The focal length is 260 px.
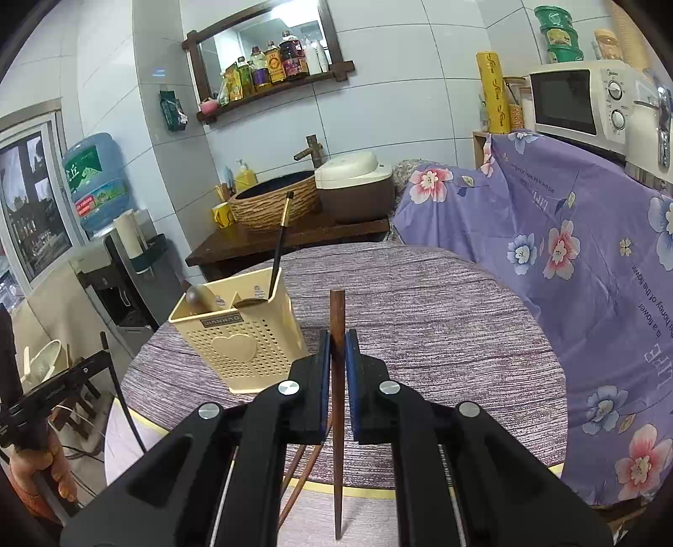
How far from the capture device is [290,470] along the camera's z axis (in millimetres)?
223

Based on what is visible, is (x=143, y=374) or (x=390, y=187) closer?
(x=143, y=374)

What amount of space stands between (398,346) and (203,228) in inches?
41.23

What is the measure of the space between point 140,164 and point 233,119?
50.6cm

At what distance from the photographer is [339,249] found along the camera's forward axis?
648 millimetres

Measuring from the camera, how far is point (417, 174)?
2.446 feet

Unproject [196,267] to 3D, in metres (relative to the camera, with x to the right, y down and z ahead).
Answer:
(-0.620, -0.019, 1.021)

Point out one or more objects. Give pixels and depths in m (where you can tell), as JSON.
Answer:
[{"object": "wooden spoon", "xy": [197, 296], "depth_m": 0.305}, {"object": "round table", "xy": [441, 320], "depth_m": 0.370}, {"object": "purple floral cloth", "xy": [589, 274]}, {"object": "rice cooker", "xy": [353, 187], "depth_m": 0.698}, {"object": "holder", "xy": [239, 336], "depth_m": 0.269}, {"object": "black chopstick", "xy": [278, 248], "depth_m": 0.293}]

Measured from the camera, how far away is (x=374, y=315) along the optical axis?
1.374 ft

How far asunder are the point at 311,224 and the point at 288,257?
226 millimetres

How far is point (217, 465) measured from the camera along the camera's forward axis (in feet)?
0.153

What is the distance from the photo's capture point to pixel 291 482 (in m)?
0.212

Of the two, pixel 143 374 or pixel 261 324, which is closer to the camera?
pixel 261 324

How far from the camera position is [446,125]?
979mm

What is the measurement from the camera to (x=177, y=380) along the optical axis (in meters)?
0.374

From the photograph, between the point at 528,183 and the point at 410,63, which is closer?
the point at 528,183

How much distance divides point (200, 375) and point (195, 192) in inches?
36.86

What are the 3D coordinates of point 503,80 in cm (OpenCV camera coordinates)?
(65.7, -75.4, 64.6)
